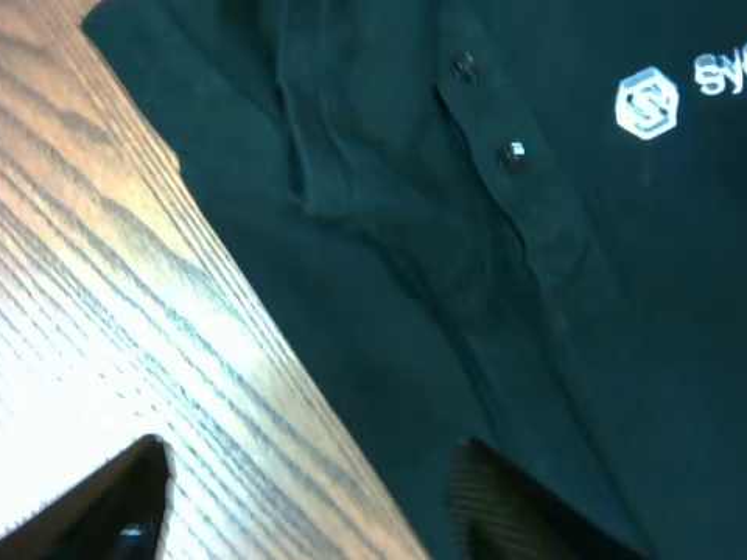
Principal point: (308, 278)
what's the x/y/z offset of the white logo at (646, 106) from the fingertips in m? camera axes: x right, y down, z forward Answer: (0.128, -0.100, 0.095)
